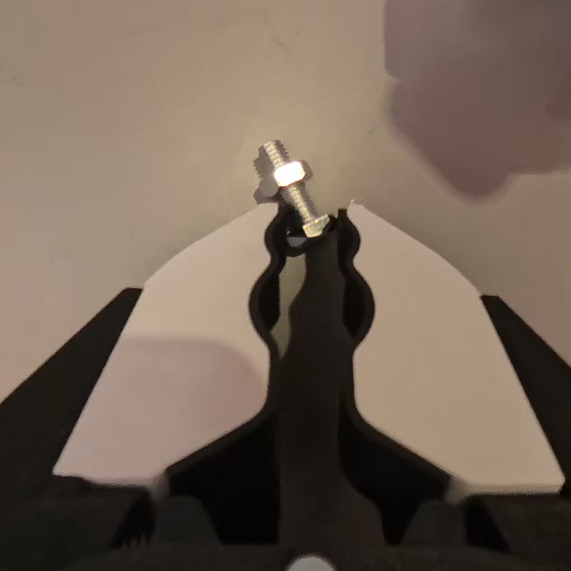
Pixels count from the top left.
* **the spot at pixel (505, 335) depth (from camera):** 84 mm
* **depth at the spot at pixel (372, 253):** 105 mm
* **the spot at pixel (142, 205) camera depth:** 141 mm
